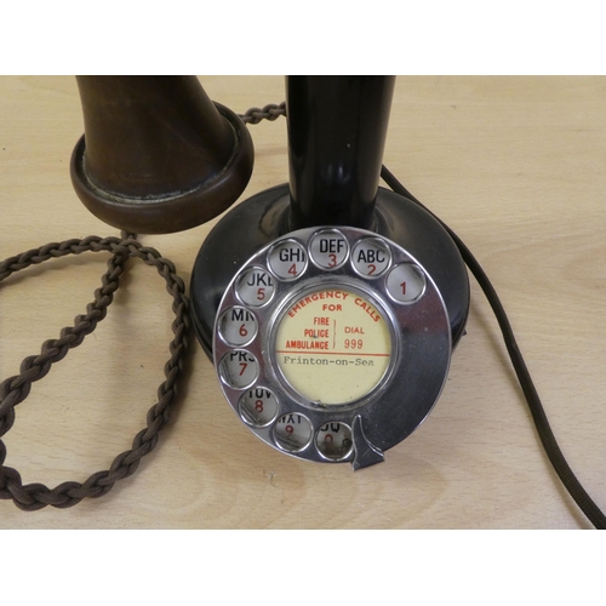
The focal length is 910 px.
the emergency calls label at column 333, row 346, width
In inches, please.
Looks like 1.6 in.
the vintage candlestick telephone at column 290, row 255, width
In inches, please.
Looks like 4.2 in.
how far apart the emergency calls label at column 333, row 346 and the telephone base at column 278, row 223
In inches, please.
Roughly 2.2 in.
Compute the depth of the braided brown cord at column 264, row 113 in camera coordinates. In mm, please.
I'd say 417 mm.
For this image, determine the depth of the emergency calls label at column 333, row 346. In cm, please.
31.3 cm from the camera.
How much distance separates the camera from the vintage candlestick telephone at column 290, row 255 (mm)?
Close to 319 mm.
